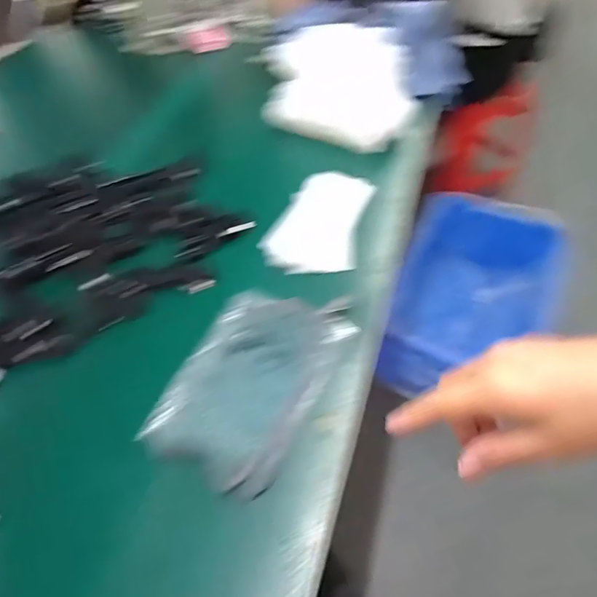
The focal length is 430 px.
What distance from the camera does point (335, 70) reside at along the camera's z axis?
76.8cm

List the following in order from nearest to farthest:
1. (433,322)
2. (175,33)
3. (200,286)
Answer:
(200,286), (175,33), (433,322)

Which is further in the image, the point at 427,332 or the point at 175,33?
the point at 427,332

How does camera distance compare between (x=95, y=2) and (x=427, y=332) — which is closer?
(x=95, y=2)

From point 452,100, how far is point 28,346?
0.807m

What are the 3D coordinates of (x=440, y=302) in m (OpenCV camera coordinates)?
(0.483, 0.014, 1.474)

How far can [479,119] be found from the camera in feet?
4.889

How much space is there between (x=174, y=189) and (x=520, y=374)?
1.885ft

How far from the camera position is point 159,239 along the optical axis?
0.589 metres

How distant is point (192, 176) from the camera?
0.710 metres

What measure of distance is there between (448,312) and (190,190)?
1.069 meters

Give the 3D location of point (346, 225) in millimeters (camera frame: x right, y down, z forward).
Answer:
(66, -100, 589)

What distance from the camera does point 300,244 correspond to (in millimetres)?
576

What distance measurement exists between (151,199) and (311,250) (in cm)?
26.6

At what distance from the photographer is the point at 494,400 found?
246mm

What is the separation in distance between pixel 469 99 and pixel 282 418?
1421 millimetres

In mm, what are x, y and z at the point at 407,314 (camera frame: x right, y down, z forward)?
(378, 54, 1502)

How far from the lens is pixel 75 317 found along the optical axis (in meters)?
0.522

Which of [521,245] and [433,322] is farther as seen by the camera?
[433,322]

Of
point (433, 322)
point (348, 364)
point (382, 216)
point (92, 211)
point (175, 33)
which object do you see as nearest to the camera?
point (348, 364)

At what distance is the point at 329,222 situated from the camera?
0.593 meters

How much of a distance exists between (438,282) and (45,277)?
122.3 centimetres

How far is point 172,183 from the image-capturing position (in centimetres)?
68.7
